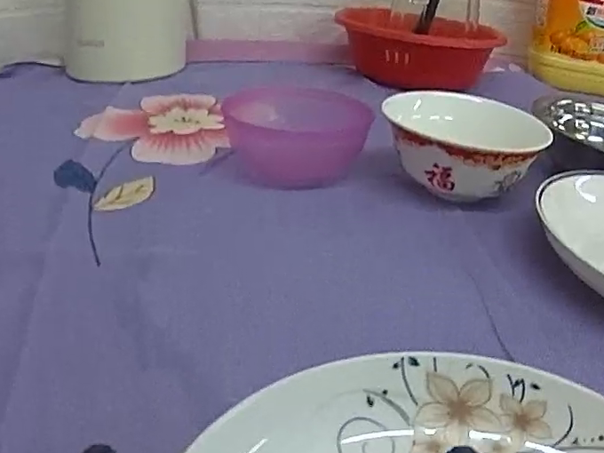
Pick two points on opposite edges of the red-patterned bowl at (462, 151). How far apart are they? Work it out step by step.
Physical size ≈ 9.0 cm
Opposite edges: (391, 130), (531, 166)
Size in pixels = √((531 - 391)² + (166 - 130)²) = 145 px
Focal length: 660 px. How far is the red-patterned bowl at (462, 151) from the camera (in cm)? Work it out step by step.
Depth = focal length · physical size / size in pixels = 660 · 9.0 / 145 = 41.0 cm
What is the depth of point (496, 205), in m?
0.42
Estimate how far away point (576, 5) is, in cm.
67.5
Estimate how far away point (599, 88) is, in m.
0.72
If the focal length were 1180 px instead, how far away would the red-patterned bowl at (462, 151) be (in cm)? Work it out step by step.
Depth = focal length · physical size / size in pixels = 1180 · 9.0 / 145 = 73.2 cm
